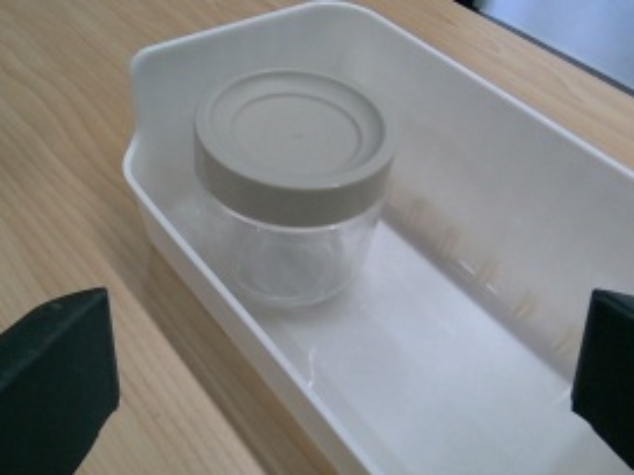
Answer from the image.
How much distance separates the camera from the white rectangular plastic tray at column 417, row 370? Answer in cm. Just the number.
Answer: 23.5
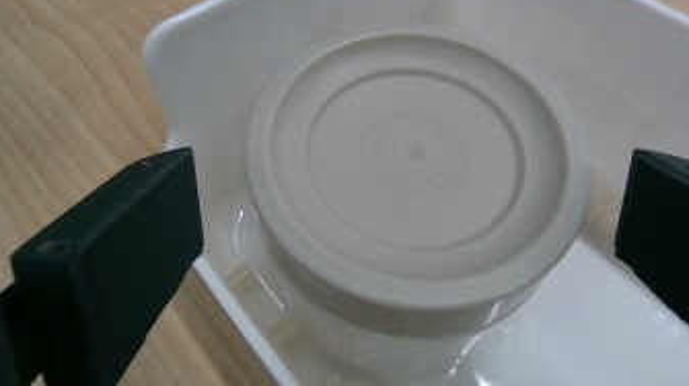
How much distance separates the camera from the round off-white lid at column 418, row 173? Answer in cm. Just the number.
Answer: 10.3
